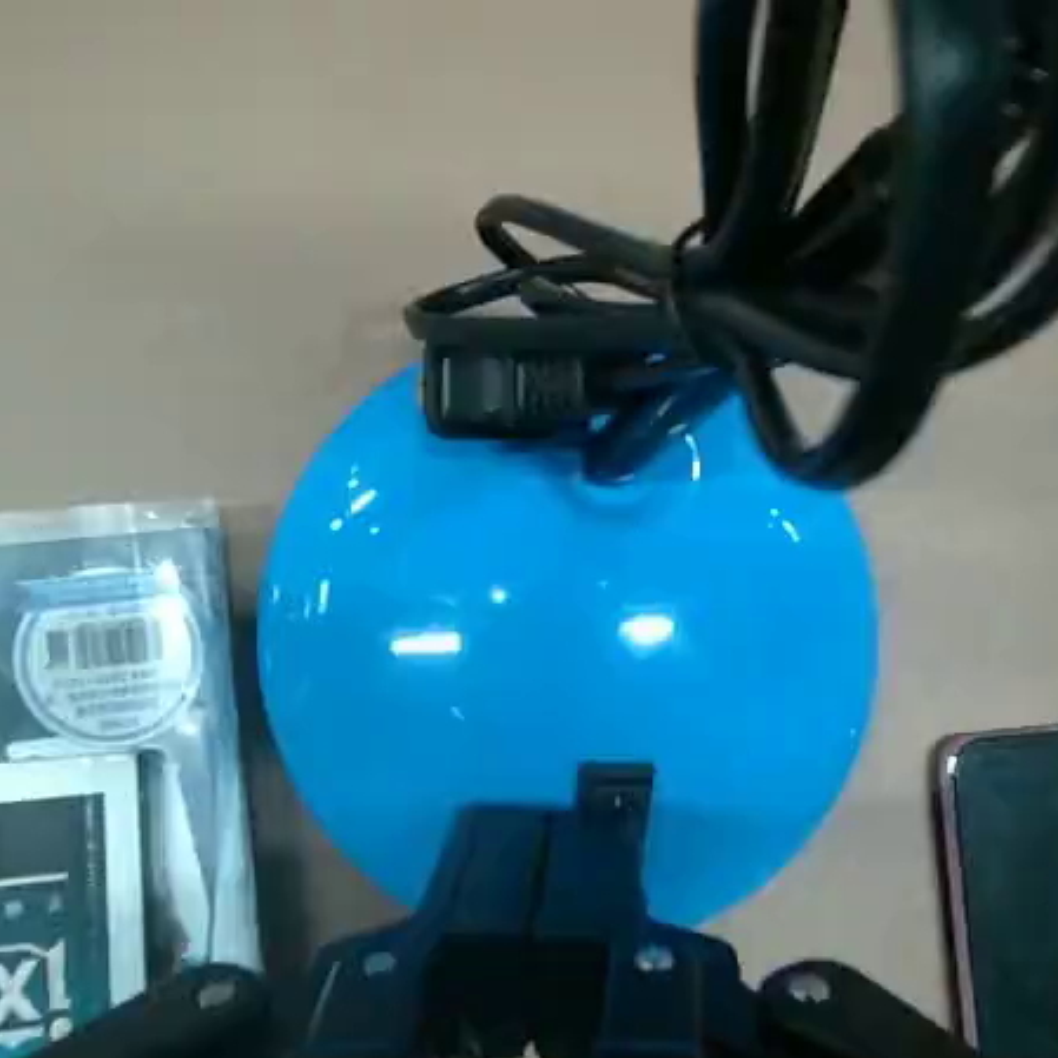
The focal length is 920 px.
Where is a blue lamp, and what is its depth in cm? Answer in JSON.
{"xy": [552, 637], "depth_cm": 19.8}
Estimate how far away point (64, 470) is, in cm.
19.0
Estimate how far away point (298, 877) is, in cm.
19.1
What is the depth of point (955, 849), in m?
0.22
